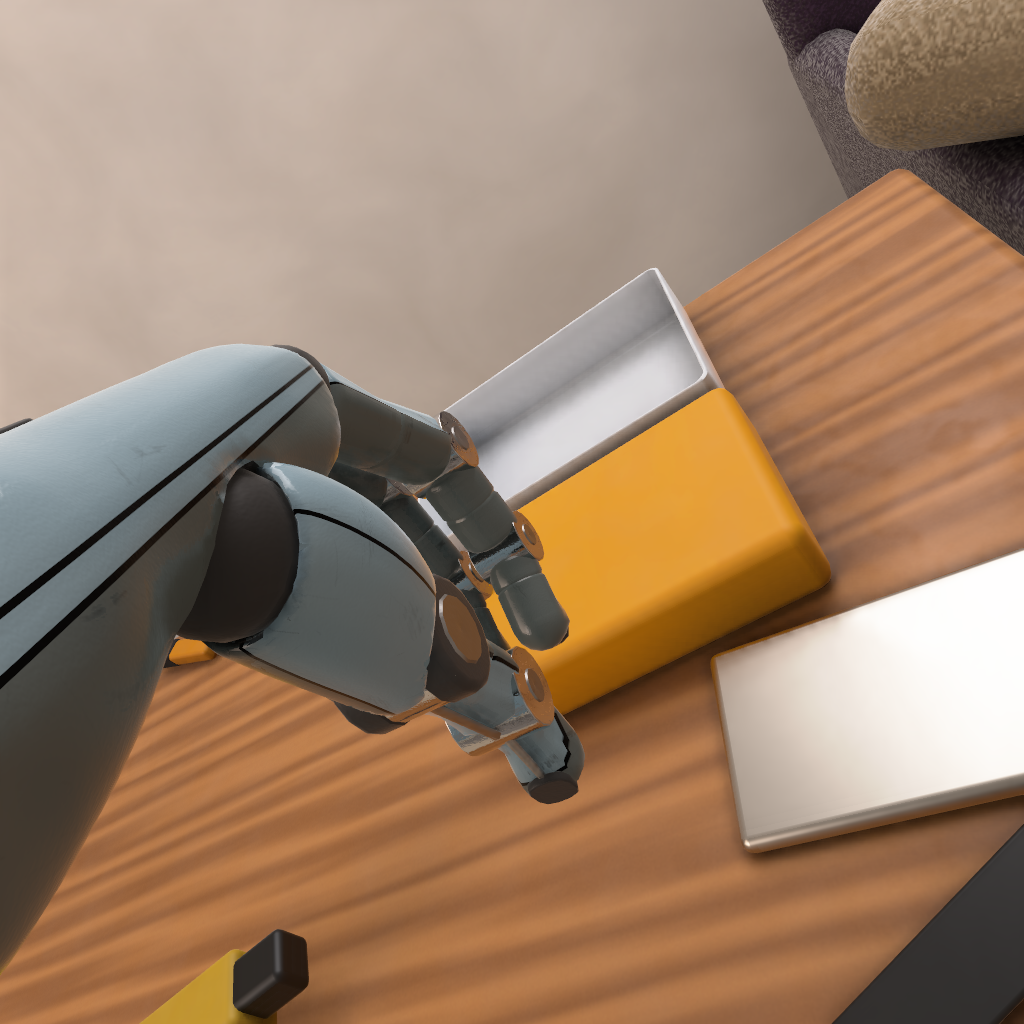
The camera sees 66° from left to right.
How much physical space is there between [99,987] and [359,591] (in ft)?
2.289

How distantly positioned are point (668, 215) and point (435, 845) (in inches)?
53.42

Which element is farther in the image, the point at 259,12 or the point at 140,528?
the point at 259,12

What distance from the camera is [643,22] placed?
4.321 ft

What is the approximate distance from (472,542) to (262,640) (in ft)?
0.343

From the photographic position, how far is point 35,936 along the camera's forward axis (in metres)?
0.729

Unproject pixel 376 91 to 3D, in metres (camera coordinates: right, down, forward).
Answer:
(-0.237, -0.734, 1.363)

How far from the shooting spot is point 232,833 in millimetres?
636

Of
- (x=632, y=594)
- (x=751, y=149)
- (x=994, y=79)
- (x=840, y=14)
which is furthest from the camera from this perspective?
(x=751, y=149)

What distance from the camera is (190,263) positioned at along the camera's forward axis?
5.069ft

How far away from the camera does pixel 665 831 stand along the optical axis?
405 mm

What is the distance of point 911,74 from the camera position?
702 mm

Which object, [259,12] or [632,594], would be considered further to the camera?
[259,12]

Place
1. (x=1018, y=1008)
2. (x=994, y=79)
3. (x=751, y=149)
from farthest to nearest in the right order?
(x=751, y=149)
(x=994, y=79)
(x=1018, y=1008)

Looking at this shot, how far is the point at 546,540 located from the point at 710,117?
1212mm

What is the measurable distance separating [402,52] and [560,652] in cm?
124.5

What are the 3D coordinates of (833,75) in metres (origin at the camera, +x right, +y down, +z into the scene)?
(0.436, -0.592, 1.059)

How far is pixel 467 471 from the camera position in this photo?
0.204m

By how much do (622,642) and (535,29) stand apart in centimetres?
124.3

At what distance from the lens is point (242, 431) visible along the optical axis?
0.363ft

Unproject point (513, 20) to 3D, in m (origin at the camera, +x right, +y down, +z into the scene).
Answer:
(0.003, -0.821, 1.305)

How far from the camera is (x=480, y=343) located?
1697 millimetres

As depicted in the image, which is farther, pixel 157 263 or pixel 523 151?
pixel 157 263
